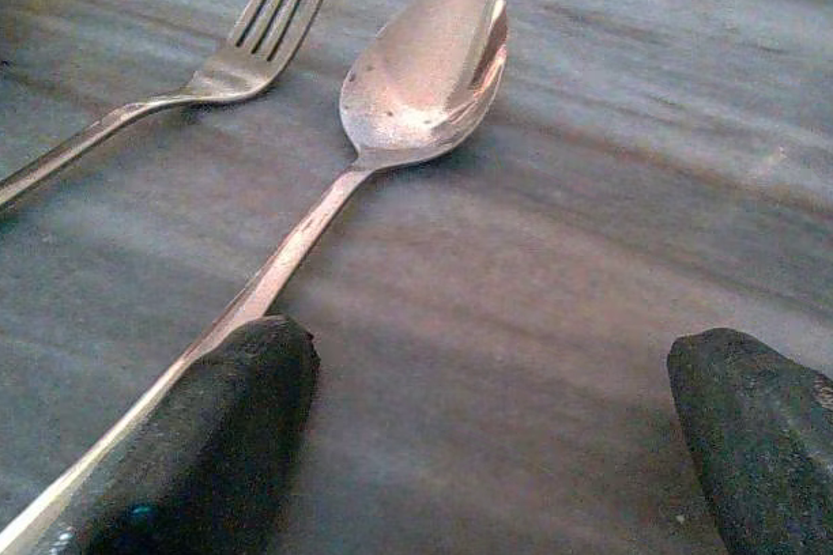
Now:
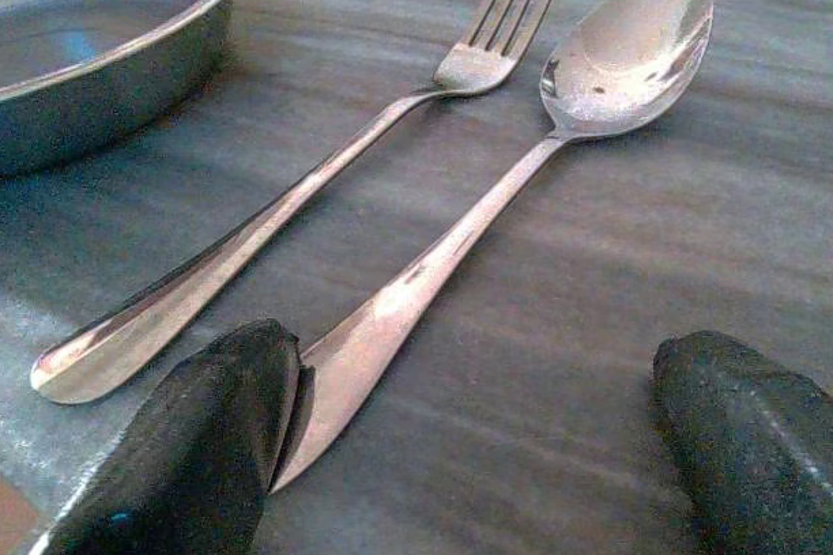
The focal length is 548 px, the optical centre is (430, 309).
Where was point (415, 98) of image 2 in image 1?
[155, 103]
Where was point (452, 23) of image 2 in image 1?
[236, 17]
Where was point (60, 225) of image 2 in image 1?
out of view
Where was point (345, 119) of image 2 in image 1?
[71, 123]
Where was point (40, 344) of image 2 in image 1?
out of view
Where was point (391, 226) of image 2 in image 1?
[75, 258]
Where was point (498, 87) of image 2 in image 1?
[258, 96]
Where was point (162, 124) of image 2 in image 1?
out of view
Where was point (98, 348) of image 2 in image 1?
out of view
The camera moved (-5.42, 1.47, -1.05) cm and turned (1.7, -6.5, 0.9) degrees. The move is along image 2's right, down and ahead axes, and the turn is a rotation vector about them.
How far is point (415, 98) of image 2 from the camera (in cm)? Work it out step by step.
Match in image 1: (155, 103)
Lens distortion: small
Corrected for the turn = (155, 103) rotated by (-1.7, 6.5, -0.9) degrees = (228, 134)
Parallax in x = 228 - 415 = -187 px
Pixels from centre = 228 - 430 = -202 px
Depth = (focal length * move right - pixels from centre * move ahead) / parallax = (548 * (-5.42) - (-202) * (-1.05)) / (-187) = (-2970.16 - 212.1) / (-187) = -3182.26 / (-187) = 17.0 cm
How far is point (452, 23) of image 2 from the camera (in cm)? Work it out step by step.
Match in image 1: (236, 17)
Lens distortion: small
Corrected for the turn = (236, 17) rotated by (-1.7, 6.5, -0.9) degrees = (302, 49)
Parallax in x = 302 - 452 = -150 px
Pixels from centre = 302 - 430 = -128 px
Depth = (focal length * move right - pixels from centre * move ahead) / parallax = (548 * (-5.42) - (-128) * (-1.05)) / (-150) = (-2970.16 - 134.4) / (-150) = -3104.56 / (-150) = 20.7 cm
